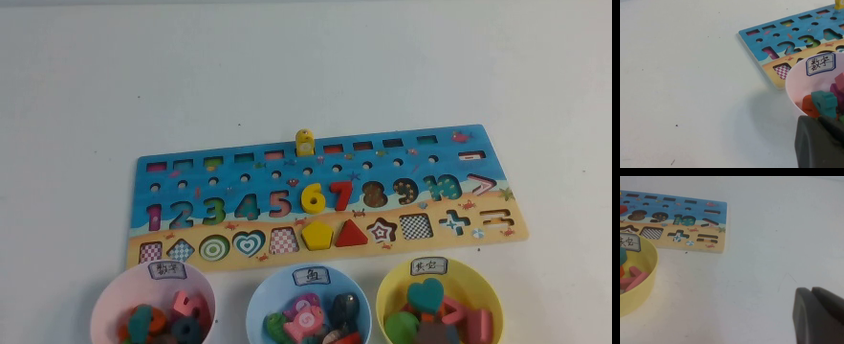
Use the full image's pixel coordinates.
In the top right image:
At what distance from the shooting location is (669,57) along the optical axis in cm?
39.6

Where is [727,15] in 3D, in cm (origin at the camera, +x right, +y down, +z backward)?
(-1.1, -15.8, -50.5)

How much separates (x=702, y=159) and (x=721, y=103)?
0.083 m

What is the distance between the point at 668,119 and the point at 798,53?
22.3 centimetres

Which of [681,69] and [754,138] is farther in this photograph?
[681,69]

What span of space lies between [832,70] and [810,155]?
219mm

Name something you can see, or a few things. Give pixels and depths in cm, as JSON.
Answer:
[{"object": "pink bowl", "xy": [792, 90], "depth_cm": 25.3}]

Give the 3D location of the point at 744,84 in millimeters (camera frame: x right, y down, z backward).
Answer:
(18, 0, -319)

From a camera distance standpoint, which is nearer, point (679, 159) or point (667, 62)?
point (679, 159)

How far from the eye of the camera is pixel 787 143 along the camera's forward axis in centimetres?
23.8

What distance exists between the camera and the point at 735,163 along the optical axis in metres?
0.228

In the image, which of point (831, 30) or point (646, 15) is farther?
point (646, 15)

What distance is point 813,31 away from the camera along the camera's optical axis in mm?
396

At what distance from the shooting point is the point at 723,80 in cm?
33.1

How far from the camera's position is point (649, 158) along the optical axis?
24.4 centimetres

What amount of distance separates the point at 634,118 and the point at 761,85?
17.7cm

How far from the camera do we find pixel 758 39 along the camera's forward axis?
406 millimetres

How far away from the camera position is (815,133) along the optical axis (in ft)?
0.314
